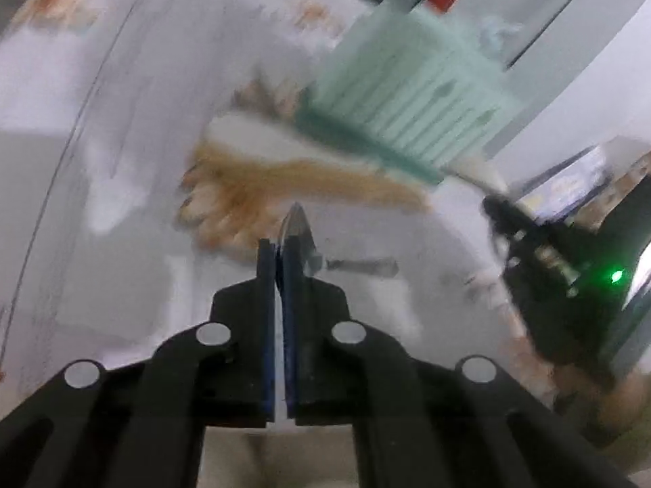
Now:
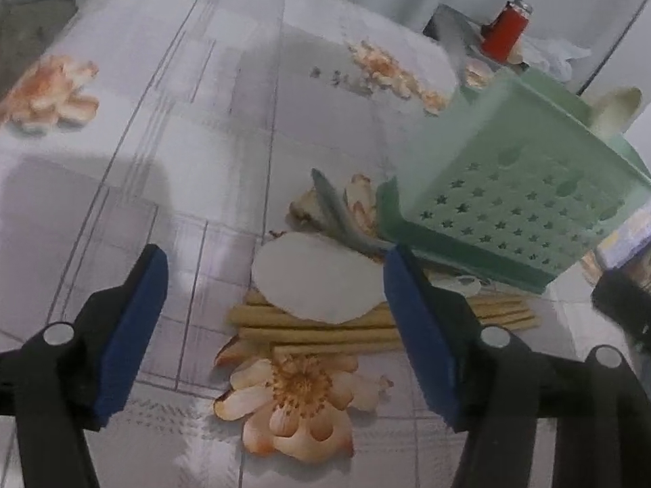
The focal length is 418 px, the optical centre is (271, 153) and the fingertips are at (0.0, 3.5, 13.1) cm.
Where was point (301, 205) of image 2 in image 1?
[244, 92]
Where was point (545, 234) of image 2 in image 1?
[432, 131]
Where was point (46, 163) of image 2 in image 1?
[60, 50]
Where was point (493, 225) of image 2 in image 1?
[387, 118]
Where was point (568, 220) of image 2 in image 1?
[449, 119]
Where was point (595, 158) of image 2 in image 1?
[468, 67]
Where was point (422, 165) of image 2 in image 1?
[330, 71]
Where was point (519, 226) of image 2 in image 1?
[408, 121]
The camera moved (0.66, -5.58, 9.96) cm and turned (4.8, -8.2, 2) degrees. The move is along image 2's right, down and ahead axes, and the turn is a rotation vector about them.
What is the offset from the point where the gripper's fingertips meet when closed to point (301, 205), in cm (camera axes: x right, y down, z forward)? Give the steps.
Match in image 1: (244, 92)
Lens distortion: small
With the camera's turn undone = (244, 92) rotated by (-4.8, 8.2, -2) degrees = (302, 127)
Shift in y = 127 - 205 = -78 px
Pixels from centre = 127 - 153 = -26 px
Depth = (focal length · move down - pixels from centre · move ahead) / shift = (418 · (-5.58) - (-26) · 9.96) / (-78) = (-2332.44 - (-258.96)) / (-78) = -2073.48 / (-78) = 26.6 cm
Right of the camera = (x - centre x) · depth / focal length = (301 - 271) · 26.6 / 418 = 1.9 cm
Down from the camera = (y - centre y) · depth / focal length = (205 - 153) · 26.6 / 418 = 3.3 cm
From the fingertips = (right, down, depth) - fingertips = (1.9, 3.3, 26.6) - (0.0, 3.5, 13.1) = (1.9, -0.2, 13.5) cm
Is that point where the fingertips would close? no
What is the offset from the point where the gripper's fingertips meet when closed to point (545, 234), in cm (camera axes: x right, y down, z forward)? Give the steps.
Match in image 1: (432, 131)
Lens distortion: too large to triangulate
Depth by eye ≈ 25.6 cm
Right of the camera ≈ 20.3 cm
Down from the camera ≈ 6.0 cm
From the fingertips = (right, down, depth) - fingertips = (20.3, 6.0, 25.6) - (0.0, 3.5, 13.1) = (20.3, 2.5, 12.5) cm
Is that point where the fingertips would close? no
